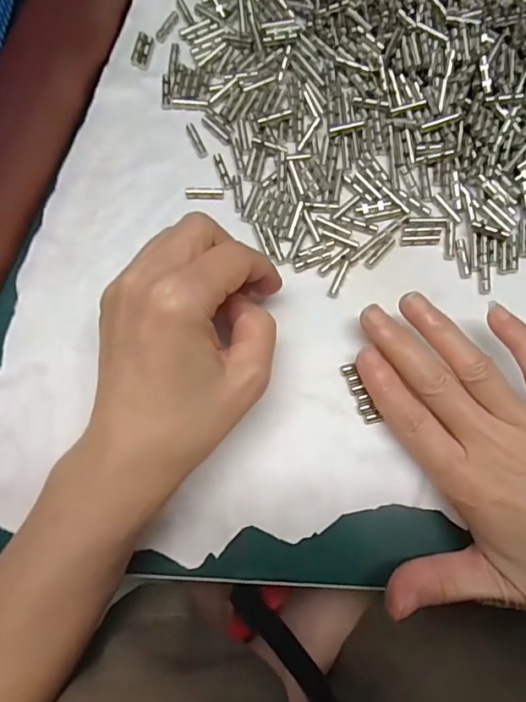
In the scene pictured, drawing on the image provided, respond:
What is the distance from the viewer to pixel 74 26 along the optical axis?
0.855ft

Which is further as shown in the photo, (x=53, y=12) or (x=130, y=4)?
(x=130, y=4)

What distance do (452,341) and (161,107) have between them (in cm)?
20.1

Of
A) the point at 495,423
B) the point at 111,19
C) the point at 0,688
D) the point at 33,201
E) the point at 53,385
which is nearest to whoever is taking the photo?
the point at 0,688

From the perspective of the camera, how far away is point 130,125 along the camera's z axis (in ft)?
0.861

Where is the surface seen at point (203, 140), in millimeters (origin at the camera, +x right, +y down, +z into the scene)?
(-33, -116, 260)

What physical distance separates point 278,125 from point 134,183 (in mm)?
85

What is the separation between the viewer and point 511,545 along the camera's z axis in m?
0.186

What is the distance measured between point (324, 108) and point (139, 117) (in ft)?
0.340

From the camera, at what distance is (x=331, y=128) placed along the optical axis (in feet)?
0.857

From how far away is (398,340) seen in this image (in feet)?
0.708

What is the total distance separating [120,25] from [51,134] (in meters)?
0.084

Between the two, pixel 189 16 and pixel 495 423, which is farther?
pixel 189 16

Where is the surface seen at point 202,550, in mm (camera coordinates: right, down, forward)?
(-27, 88, 210)

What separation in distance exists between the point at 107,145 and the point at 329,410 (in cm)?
18.6

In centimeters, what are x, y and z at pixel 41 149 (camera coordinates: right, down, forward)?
(-11.6, -10.6, 24.8)

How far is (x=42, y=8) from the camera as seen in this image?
0.817ft

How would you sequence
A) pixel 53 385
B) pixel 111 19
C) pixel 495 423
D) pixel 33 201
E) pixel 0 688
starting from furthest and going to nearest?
pixel 111 19, pixel 33 201, pixel 53 385, pixel 495 423, pixel 0 688

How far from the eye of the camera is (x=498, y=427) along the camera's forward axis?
0.201 meters

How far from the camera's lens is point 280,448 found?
221 mm

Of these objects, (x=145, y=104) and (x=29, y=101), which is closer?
(x=29, y=101)

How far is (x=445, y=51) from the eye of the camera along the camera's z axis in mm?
263
